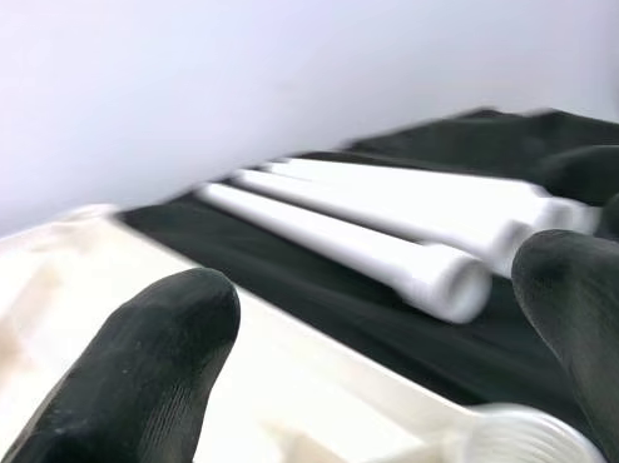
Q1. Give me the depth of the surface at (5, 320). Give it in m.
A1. Roughly 0.377 m.

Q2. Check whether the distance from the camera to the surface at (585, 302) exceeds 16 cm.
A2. No.

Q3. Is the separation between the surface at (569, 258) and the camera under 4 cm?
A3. No.

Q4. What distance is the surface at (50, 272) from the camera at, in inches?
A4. Roughly 17.1 in.

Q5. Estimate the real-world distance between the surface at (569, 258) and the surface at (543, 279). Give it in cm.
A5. Roughly 0.9 cm.

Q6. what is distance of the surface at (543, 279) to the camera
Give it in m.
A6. Roughly 0.090 m.

